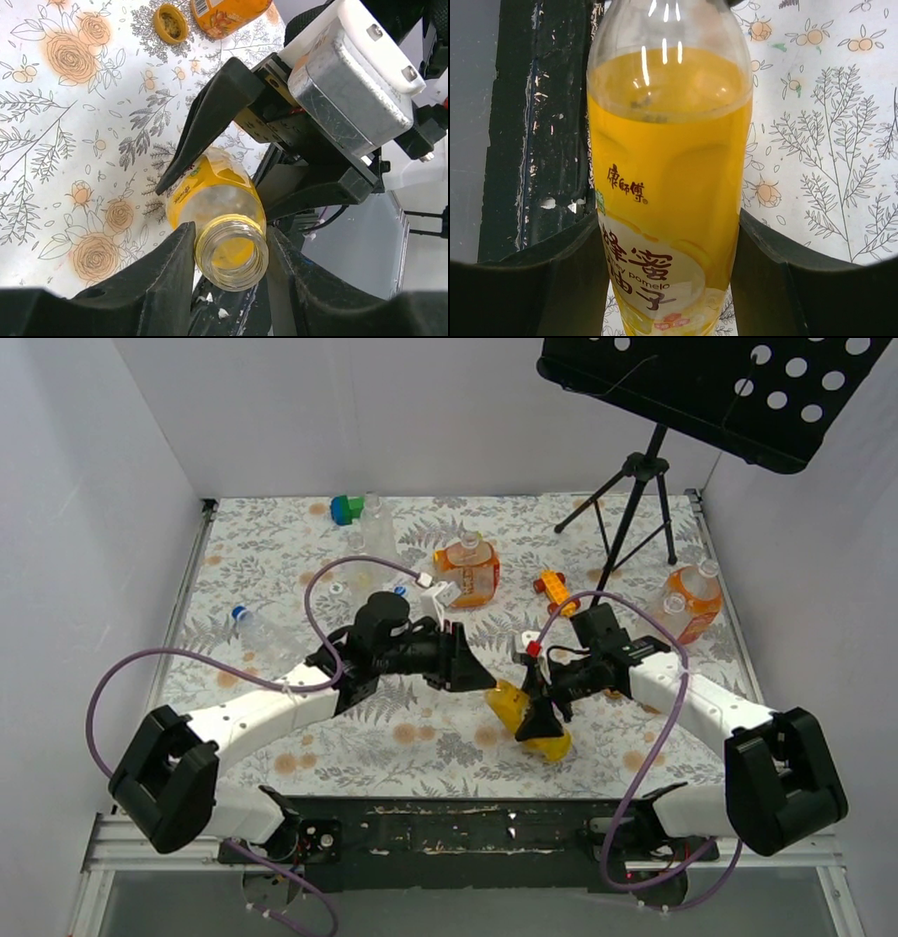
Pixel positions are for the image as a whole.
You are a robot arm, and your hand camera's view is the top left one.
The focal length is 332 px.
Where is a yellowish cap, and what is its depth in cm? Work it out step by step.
Position in the image: (171, 23)
Opposite edges: (155, 10), (184, 39)
Apparent size = √((184 − 155)² + (39 − 10)²) = 41 px
True size ≈ 4.2 cm
Depth = focal length × true size ÷ apparent size = 332 × 4.2 ÷ 41 = 34.0 cm
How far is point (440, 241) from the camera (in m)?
2.30
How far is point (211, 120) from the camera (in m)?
0.19
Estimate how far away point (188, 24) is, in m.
0.39
